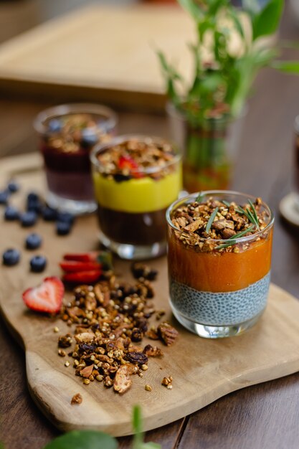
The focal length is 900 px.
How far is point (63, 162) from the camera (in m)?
0.86
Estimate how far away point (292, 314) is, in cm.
69.5
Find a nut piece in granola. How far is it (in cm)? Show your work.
Location: (124, 378)
Opposite edges: (117, 392), (130, 364)
Size in pixels = sqrt((130 - 117)^2 + (392 - 364)^2) = 31 px
Actual size: about 2.2 cm
Distance = focal length * actual size / size in pixels = 900 * 2.2 / 31 = 63.9 cm
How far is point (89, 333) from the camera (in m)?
0.68
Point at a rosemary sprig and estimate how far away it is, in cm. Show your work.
Location: (234, 238)
Opposite edges: (215, 249), (254, 227)
Size in pixels = sqrt((254 - 215)^2 + (249 - 227)^2) = 45 px
Actual size: about 3.2 cm
Distance = focal length * actual size / size in pixels = 900 * 3.2 / 45 = 64.0 cm
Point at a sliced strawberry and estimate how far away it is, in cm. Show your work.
Location: (92, 258)
Opposite edges: (64, 255), (111, 260)
Size in pixels = sqrt((111 - 64)^2 + (260 - 255)^2) = 47 px
Actual size: about 4.1 cm
Distance = focal length * actual size / size in pixels = 900 * 4.1 / 47 = 78.5 cm
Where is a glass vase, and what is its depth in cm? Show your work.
Location: (206, 149)
Opposite edges: (172, 104), (218, 188)
Size in pixels = sqrt((218 - 172)^2 + (188 - 104)^2) = 96 px
Actual size: about 9.4 cm
Distance = focal length * actual size / size in pixels = 900 * 9.4 / 96 = 88.1 cm
